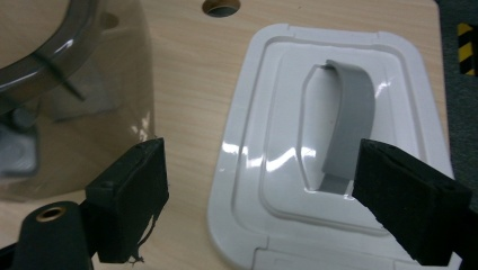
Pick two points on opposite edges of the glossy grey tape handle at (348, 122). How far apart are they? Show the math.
Real size ≈ 9.4 cm
Endpoints: (346, 187), (351, 65)
Size in pixels = √((351 - 346)² + (187 - 65)²) = 122 px
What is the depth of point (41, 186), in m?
0.187
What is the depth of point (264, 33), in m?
0.264
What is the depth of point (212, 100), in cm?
23.4
